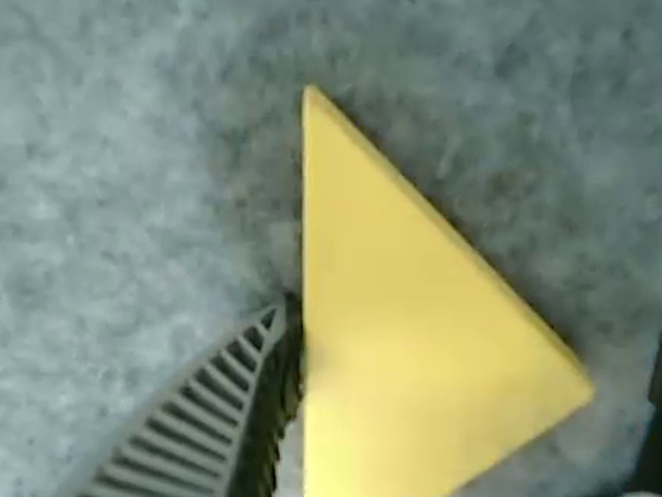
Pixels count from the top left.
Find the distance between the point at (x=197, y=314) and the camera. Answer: 113 millimetres
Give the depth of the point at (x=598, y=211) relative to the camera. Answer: 101 millimetres
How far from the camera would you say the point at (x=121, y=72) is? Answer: 95 millimetres
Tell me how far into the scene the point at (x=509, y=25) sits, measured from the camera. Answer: 89 millimetres
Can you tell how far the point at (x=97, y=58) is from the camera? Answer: 94 millimetres
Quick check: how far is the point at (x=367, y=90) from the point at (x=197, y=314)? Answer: 46 millimetres
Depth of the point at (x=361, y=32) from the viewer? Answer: 90 millimetres
